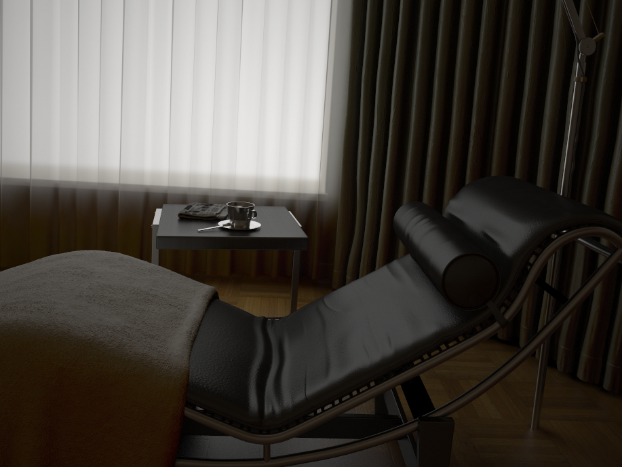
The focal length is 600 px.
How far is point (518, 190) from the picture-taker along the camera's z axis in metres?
1.52

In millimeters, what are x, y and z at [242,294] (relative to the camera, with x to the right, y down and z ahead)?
(-335, 294, 2977)

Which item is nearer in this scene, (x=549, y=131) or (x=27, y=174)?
(x=549, y=131)

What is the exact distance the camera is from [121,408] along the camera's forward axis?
1252 mm

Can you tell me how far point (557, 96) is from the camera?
2221 mm

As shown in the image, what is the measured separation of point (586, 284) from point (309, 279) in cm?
208

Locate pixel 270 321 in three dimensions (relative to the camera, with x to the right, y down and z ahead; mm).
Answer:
(-121, 260, 1818)

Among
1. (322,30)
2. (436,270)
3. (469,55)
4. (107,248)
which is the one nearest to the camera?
(436,270)

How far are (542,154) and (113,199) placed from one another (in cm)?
204

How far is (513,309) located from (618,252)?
0.25 meters

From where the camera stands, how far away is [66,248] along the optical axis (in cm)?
306

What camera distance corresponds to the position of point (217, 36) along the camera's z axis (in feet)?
9.23

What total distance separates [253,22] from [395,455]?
80.4 inches

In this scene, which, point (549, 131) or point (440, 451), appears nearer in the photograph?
point (440, 451)

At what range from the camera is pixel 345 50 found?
114 inches

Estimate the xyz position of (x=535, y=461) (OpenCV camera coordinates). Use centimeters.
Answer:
(65, 65, 177)

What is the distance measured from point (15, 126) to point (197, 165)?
2.91 feet

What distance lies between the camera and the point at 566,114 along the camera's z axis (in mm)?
2269

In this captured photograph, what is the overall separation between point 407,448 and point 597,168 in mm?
1238

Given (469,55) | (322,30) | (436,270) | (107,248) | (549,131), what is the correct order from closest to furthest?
(436,270) < (549,131) < (469,55) < (322,30) < (107,248)

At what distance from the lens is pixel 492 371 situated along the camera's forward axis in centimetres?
232

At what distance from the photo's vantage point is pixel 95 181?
3.00 m

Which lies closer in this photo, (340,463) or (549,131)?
(340,463)
